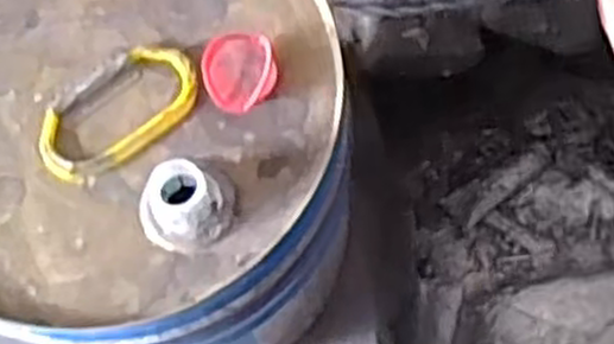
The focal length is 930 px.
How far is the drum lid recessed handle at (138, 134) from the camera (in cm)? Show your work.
Edges: (43, 166), (192, 58)
Actual size ~ 9.5 cm
Apparent size = sqrt((192 - 43)**2 + (166 - 58)**2) = 184 px
Depth = focal length * actual size / apparent size = 930 * 9.5 / 184 = 48.0 cm
